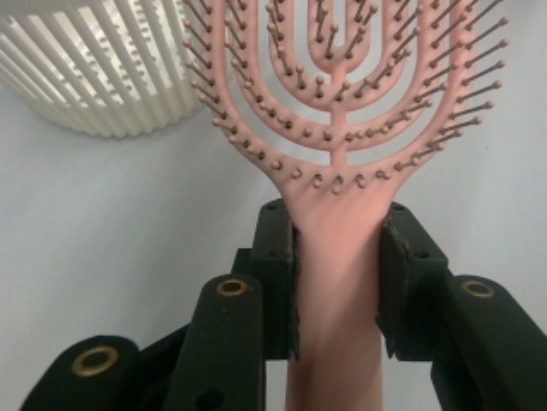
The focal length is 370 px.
nearer item, the surface at x=534, y=208 vs the surface at x=539, y=19	the surface at x=534, y=208
sensor-to-surface at x=129, y=105 distance	178 mm
the surface at x=508, y=268–the surface at x=152, y=64 distance	188 mm
the surface at x=182, y=261 z distance from camera	180 mm
the surface at x=546, y=333 → the surface at x=129, y=105 length	219 mm
the surface at x=546, y=333 distance from viewpoint	158 mm
line length the surface at x=182, y=261 to the surface at x=539, y=19	275 mm
depth reading for the surface at x=508, y=268	171 mm
